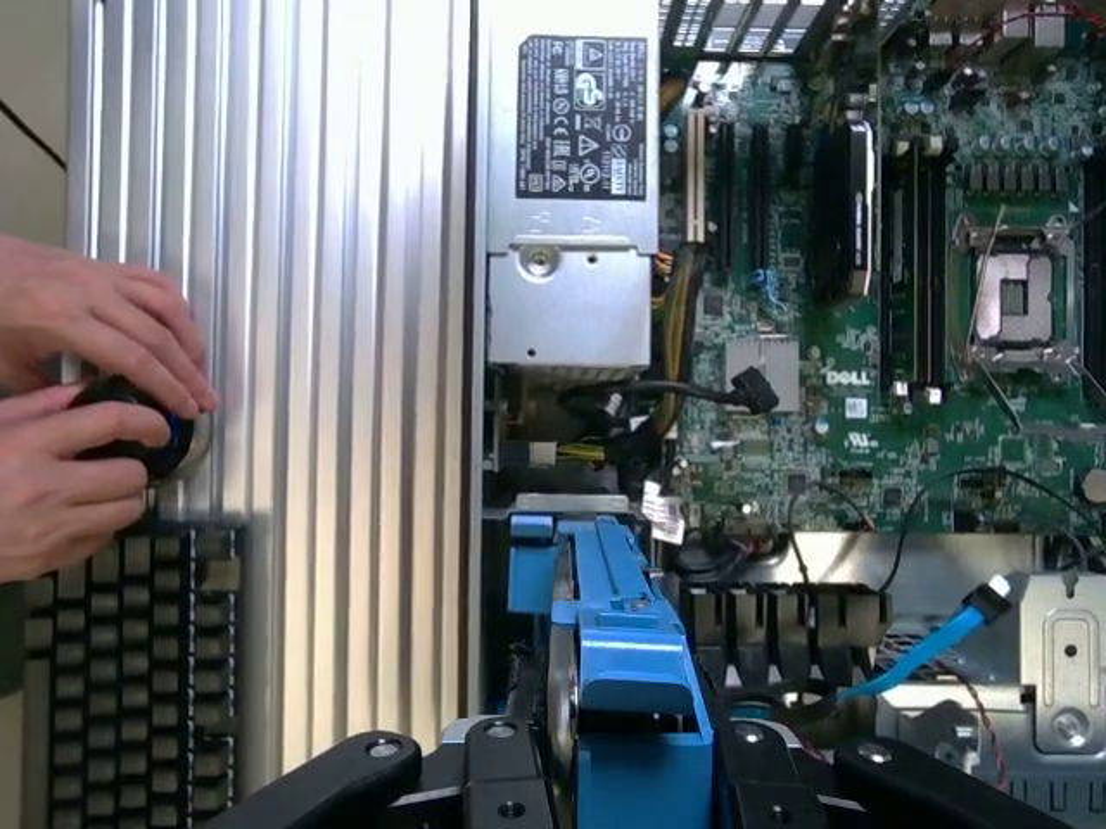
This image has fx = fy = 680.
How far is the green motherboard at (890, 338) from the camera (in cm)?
41.7
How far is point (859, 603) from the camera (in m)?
0.334
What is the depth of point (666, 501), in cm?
35.2
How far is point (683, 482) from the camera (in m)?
0.410
